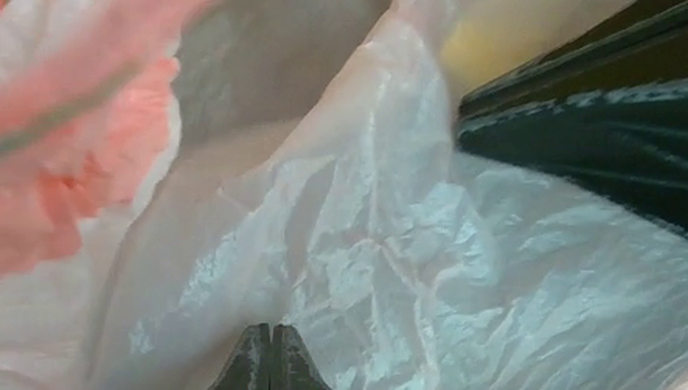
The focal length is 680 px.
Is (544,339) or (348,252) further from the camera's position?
(544,339)

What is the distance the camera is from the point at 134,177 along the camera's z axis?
160mm

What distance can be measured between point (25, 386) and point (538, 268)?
0.443 feet

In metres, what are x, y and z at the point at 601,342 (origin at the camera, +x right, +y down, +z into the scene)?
(0.072, 0.042, 0.194)

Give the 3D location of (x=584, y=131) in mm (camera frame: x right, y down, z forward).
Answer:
(54, -14, 161)

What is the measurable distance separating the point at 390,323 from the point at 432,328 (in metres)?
0.012

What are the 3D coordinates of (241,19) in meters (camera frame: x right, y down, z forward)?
(-0.029, -0.049, 0.191)

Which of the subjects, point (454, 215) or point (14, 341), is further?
point (454, 215)

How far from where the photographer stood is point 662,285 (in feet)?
0.653

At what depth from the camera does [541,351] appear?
7.40 inches

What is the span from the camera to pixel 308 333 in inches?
6.31

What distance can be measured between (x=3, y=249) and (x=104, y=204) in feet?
0.086

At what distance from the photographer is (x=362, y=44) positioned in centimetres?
18.1

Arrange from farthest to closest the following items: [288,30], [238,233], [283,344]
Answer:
[288,30] > [238,233] > [283,344]

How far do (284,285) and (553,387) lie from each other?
0.086 metres

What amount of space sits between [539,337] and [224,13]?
12.5 centimetres

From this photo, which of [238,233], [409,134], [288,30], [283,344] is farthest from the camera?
[288,30]

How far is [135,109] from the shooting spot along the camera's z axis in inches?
6.61

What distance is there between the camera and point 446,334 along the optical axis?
0.177 meters

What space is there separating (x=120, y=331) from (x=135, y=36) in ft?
0.250

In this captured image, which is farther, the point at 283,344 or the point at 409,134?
the point at 409,134

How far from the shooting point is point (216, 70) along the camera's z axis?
0.619 ft

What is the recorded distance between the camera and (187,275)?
0.149 m
